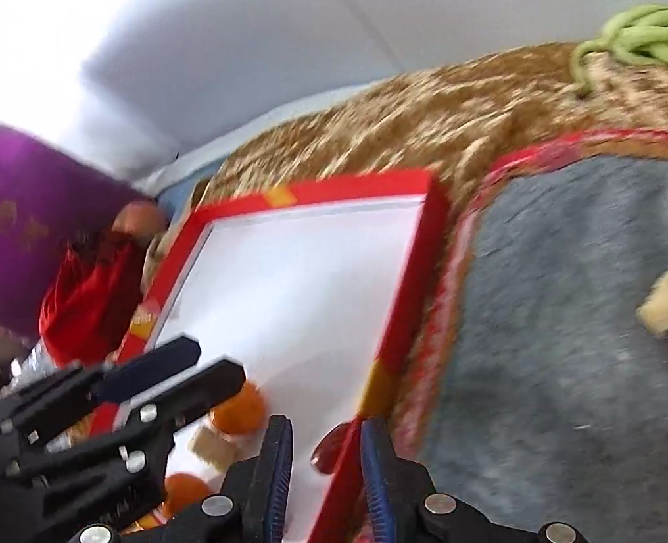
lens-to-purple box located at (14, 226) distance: 40 centimetres
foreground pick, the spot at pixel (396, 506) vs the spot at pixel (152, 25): the spot at pixel (396, 506)
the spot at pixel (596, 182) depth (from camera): 16 centimetres
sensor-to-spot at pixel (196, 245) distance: 38 centimetres
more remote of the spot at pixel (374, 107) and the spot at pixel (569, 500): the spot at pixel (374, 107)
